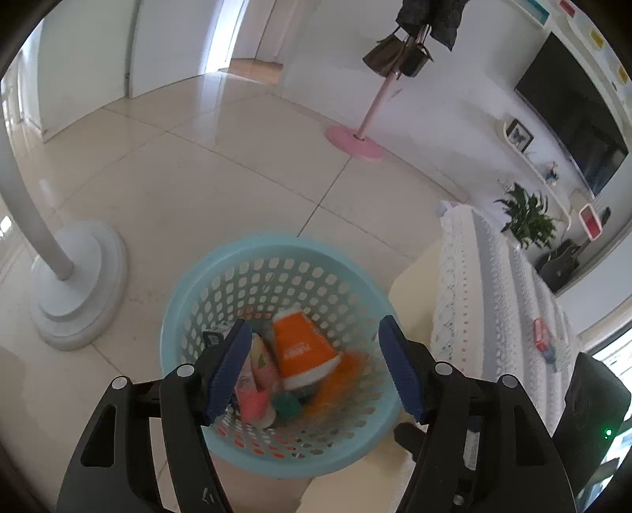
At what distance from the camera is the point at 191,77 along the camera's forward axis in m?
1.34

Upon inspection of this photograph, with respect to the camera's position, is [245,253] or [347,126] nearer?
[245,253]

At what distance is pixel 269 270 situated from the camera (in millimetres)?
325

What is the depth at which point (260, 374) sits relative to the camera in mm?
324

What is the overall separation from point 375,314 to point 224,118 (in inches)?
48.68

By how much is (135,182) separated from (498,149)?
1.95m

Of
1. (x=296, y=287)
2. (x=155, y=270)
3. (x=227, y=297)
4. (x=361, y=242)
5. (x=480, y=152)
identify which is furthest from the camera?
(x=480, y=152)

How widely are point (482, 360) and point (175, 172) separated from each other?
3.205 ft

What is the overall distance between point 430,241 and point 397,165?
2.070ft

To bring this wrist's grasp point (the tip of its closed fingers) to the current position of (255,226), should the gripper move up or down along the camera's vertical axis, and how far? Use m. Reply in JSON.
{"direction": "up", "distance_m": 0.138}

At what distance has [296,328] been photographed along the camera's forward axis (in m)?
0.34

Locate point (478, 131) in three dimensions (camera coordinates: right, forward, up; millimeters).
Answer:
(1034, 1136, 822)

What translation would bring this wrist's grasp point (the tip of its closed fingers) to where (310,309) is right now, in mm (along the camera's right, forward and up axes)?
(-9, 260, -45)

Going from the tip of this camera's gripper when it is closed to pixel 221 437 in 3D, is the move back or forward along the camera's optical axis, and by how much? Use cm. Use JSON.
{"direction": "forward", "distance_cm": 3.1}

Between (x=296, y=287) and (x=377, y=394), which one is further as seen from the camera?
(x=296, y=287)

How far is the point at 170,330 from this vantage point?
0.617ft

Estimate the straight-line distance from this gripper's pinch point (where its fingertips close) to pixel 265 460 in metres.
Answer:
0.15

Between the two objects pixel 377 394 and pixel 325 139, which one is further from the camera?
pixel 325 139

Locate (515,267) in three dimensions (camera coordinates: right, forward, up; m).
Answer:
(0.420, 0.388, -0.015)

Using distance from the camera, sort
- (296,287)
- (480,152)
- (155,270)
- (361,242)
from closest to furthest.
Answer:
(296,287) → (155,270) → (361,242) → (480,152)

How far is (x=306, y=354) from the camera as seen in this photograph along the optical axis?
0.32 m

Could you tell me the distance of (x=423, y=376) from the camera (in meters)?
0.07

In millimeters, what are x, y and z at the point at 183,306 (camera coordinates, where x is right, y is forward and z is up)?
(-129, 207, -44)

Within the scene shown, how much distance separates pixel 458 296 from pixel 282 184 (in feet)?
2.48

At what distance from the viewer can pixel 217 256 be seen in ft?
0.83

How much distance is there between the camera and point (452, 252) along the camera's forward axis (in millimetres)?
354

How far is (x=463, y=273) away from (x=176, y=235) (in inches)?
26.93
